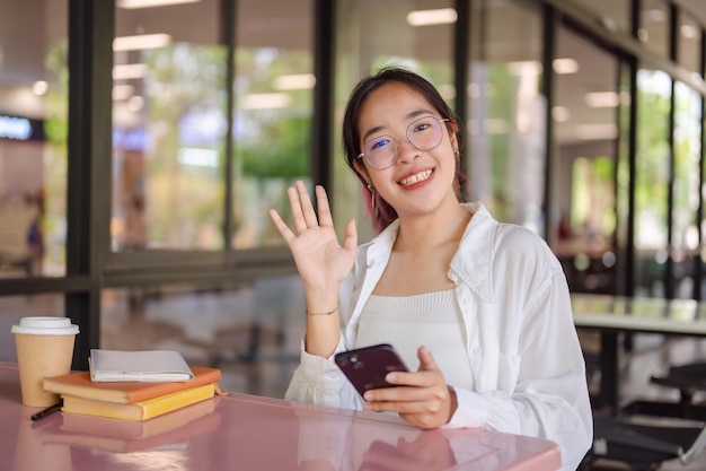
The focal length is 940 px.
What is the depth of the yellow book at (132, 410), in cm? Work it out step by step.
Edges: (62, 405), (221, 392)
Physical span ≈ 27.6 cm
Apparent span = √((221 - 62)² + (405 - 392)²) = 160 px
Depth = focal length × physical span / apparent span = 940 × 27.6 / 160 = 162.2 cm
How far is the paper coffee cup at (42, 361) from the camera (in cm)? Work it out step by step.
Edges: (45, 316), (45, 408)
Physical span ≈ 16.9 cm
Apparent span = 408 - 316 = 92 px
Depth = focal length × physical span / apparent span = 940 × 16.9 / 92 = 172.7 cm
